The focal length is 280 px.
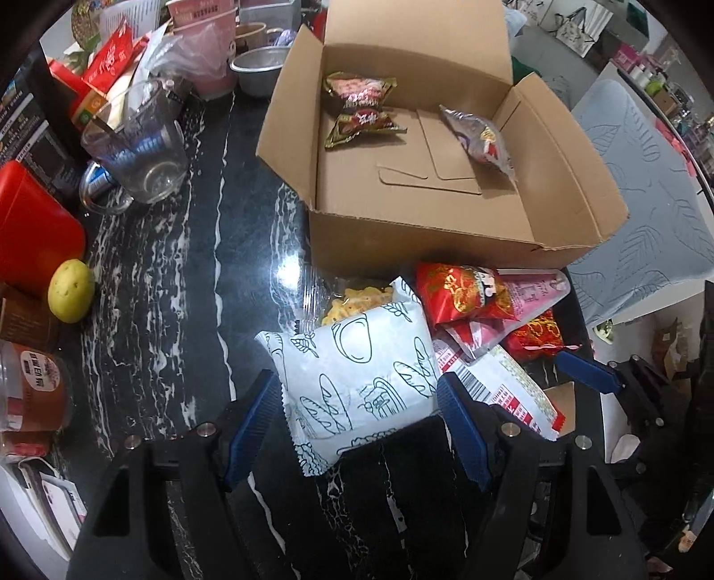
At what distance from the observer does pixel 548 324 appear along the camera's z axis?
0.187 m

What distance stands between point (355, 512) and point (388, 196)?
0.864ft

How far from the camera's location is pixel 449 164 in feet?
0.836

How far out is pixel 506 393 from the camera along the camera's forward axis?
153 millimetres

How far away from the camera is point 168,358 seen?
175 millimetres

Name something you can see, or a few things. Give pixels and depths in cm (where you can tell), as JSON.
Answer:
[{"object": "white bread-print bag", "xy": [357, 379], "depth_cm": 12.5}, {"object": "glass mug", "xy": [139, 142]}, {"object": "silver packet", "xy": [480, 140], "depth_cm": 22.8}, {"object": "grey cushioned chair", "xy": [643, 187]}, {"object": "yellow lemon", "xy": [70, 291]}, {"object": "open cardboard box", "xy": [446, 241], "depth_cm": 14.4}]

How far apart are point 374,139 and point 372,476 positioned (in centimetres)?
30.8

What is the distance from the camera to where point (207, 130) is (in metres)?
0.242

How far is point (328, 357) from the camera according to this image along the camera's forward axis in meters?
0.127

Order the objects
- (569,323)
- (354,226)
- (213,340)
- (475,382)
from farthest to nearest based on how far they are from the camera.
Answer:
(569,323), (213,340), (475,382), (354,226)

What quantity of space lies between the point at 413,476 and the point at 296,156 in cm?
22.2

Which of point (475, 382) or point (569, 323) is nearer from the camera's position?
point (475, 382)

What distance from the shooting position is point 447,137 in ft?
0.882

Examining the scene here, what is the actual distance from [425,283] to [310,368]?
0.083 m

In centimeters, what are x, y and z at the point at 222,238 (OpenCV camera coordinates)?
(-11.2, -5.3, 20.7)

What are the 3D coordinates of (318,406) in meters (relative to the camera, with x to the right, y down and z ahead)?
(-0.018, 0.050, 0.123)

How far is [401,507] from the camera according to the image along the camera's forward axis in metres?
0.165

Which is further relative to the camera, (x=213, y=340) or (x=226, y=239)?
(x=226, y=239)
